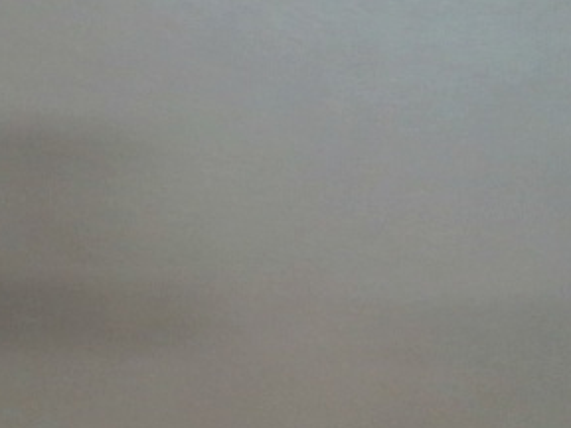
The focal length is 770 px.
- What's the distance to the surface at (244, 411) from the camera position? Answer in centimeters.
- Roughly 42.9 cm from the viewpoint.
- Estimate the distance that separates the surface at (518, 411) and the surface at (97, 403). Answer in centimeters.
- 24.1 cm
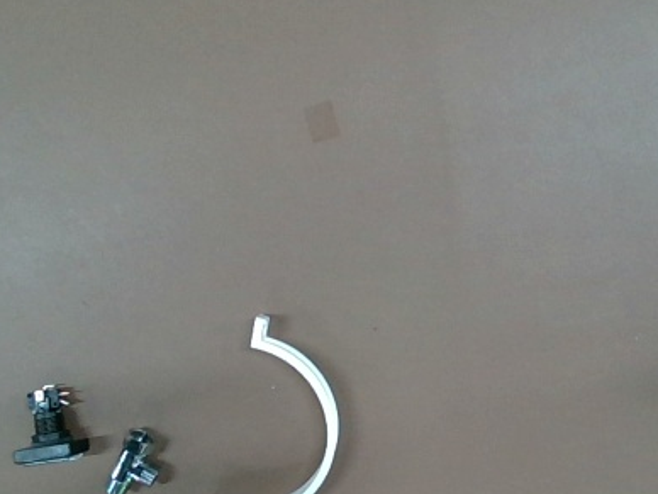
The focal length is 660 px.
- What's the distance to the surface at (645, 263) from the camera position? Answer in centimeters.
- Roughly 52.3 cm from the viewpoint.
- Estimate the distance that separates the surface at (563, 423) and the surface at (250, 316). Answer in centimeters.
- 28.0 cm
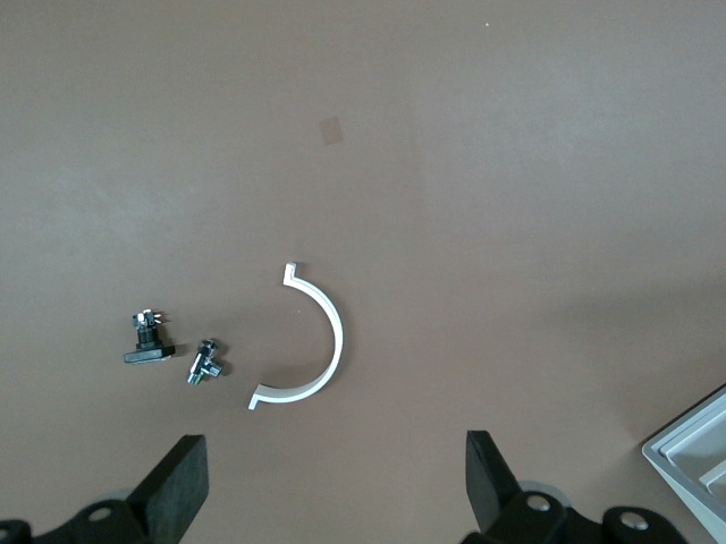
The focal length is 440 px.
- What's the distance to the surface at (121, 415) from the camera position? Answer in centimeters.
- Roughly 58.5 cm from the viewpoint.
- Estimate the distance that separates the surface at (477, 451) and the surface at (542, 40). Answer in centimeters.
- 51.8 cm
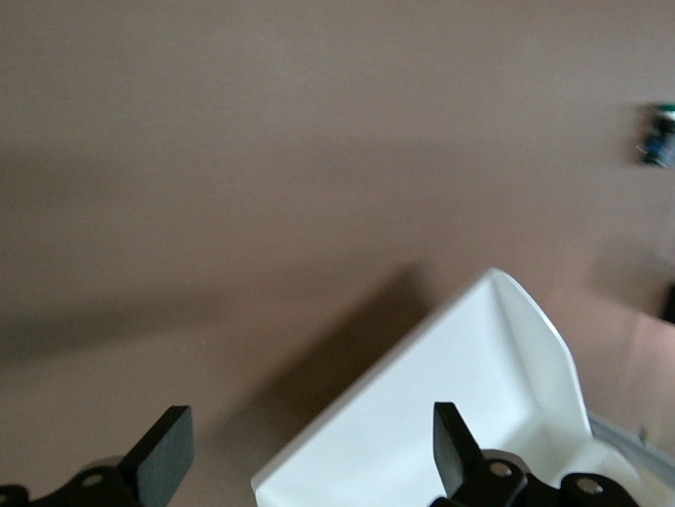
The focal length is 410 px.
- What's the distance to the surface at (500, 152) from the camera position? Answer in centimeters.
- Roughly 42.5 cm from the viewpoint.
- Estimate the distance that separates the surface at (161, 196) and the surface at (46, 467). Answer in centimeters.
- 21.2 cm
